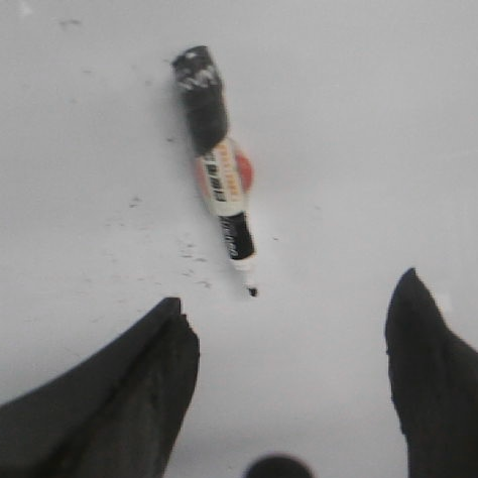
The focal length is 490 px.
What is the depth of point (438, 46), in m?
0.25
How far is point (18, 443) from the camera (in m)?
0.06
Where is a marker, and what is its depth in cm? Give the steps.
Location: (224, 170)
Edge pixels: (183, 53), (254, 264)
Apparent size = √((254 - 183)² + (264 - 53)²) = 223 px
True size ≈ 11.4 cm
Distance from the camera = focal length × true size / apparent size = 490 × 11.4 / 223 = 25.0 cm
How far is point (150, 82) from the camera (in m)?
0.24
